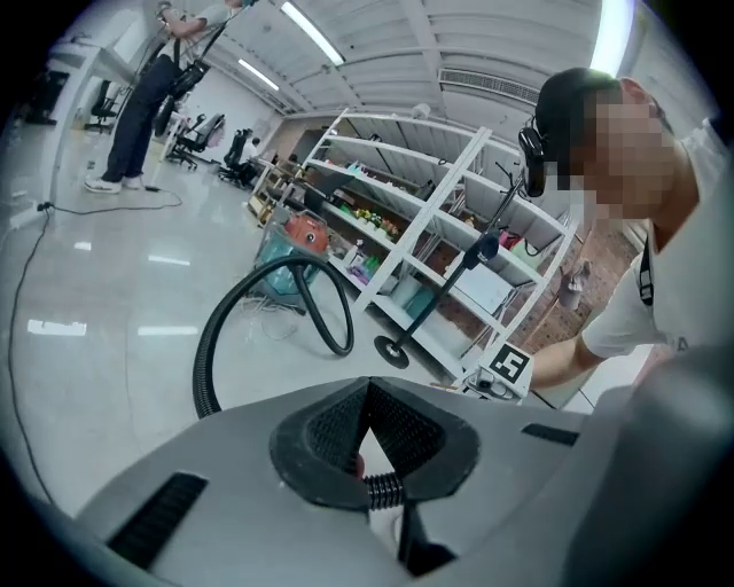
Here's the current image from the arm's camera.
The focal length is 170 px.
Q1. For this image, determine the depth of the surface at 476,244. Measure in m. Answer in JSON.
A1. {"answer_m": 0.877}

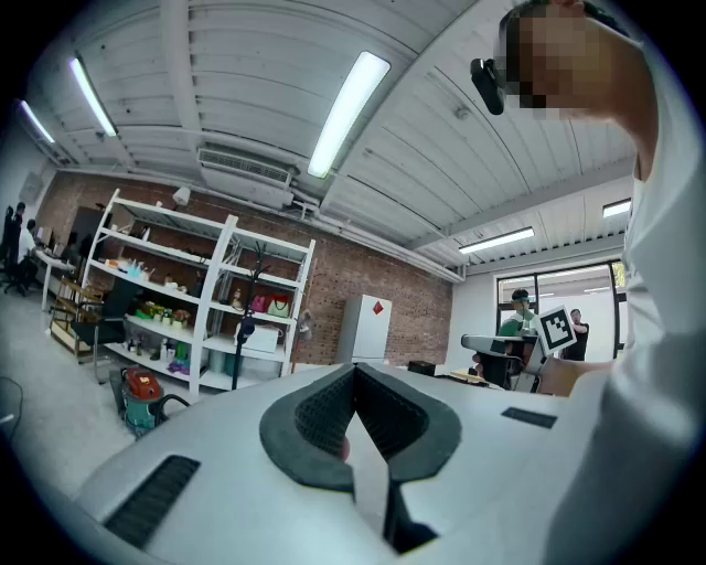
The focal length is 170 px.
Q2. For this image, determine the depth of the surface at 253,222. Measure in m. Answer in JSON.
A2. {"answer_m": 2.322}

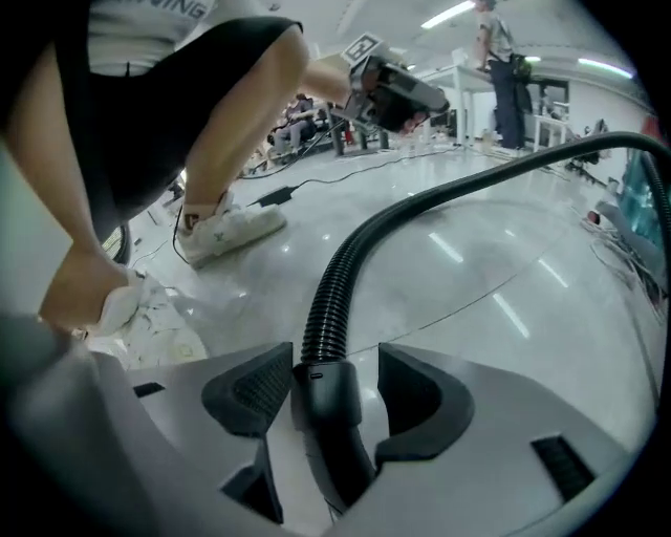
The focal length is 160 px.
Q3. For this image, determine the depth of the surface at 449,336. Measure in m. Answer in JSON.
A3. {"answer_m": 0.123}

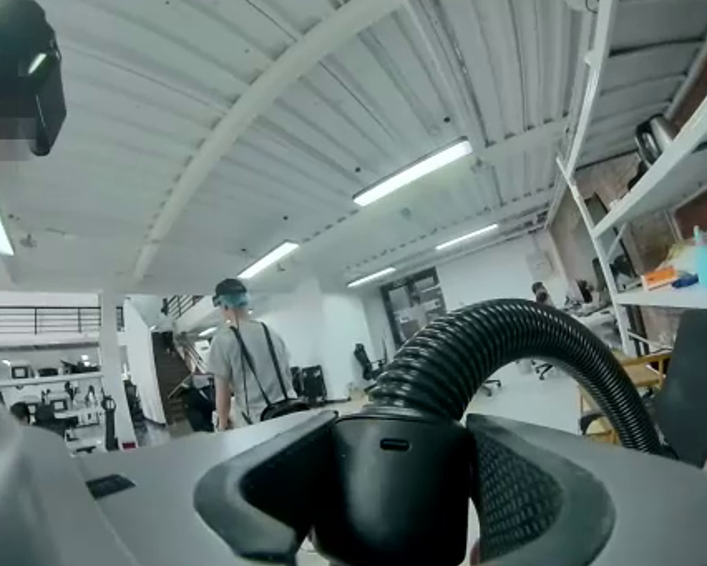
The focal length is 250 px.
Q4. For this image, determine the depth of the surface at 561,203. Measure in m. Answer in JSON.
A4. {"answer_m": 3.228}

